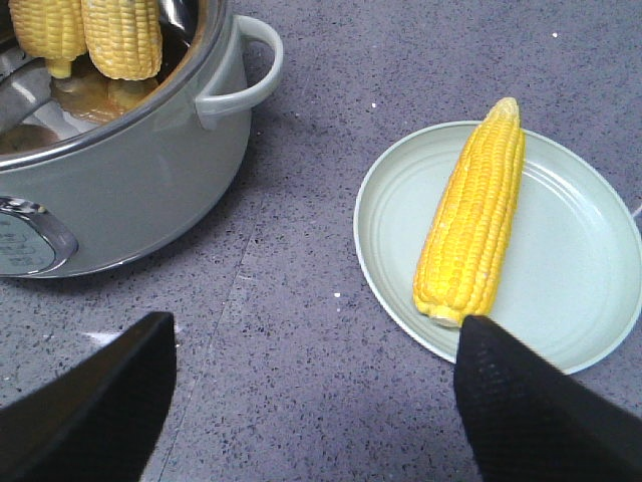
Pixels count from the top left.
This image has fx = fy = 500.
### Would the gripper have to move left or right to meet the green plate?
right

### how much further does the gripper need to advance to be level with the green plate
199 mm

